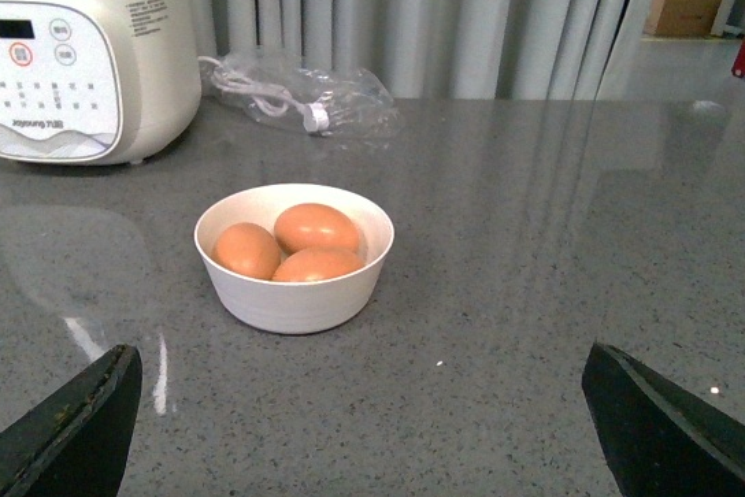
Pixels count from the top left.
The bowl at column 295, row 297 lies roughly 188mm from the fingertips.
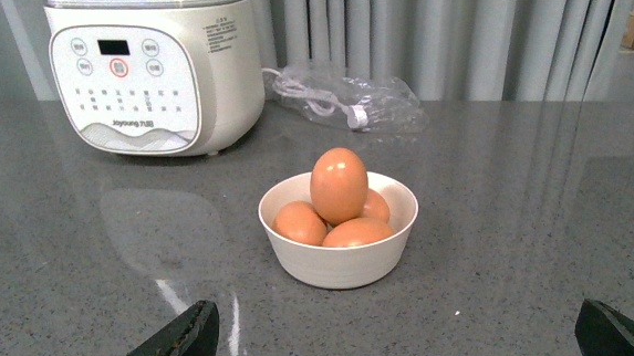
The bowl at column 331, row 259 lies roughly 190mm from the fingertips.
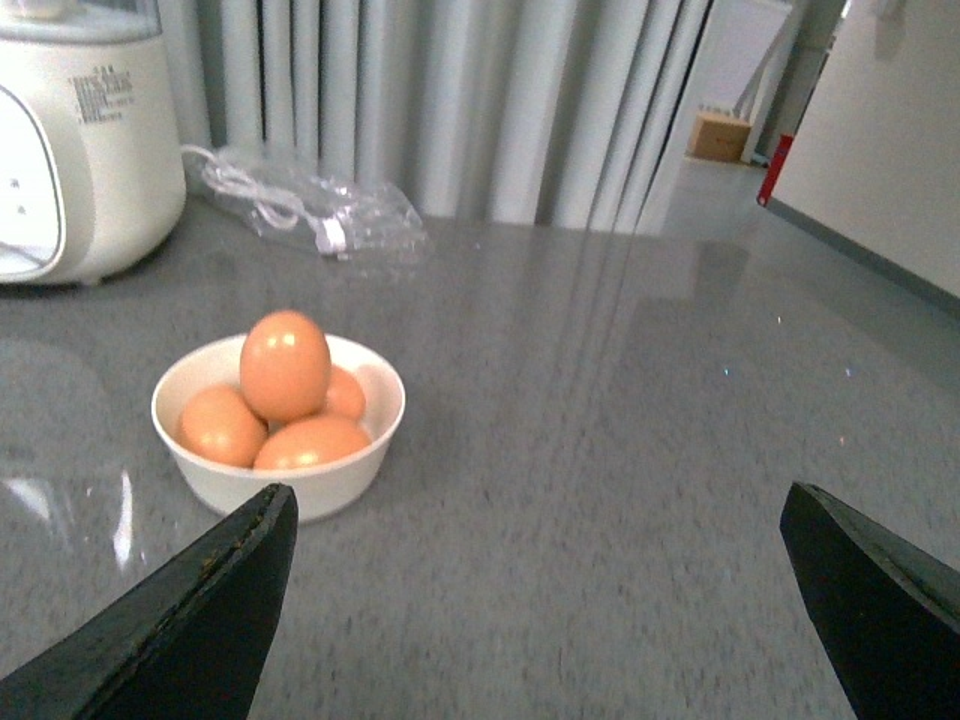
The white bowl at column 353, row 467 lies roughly 179mm from the fingertips.
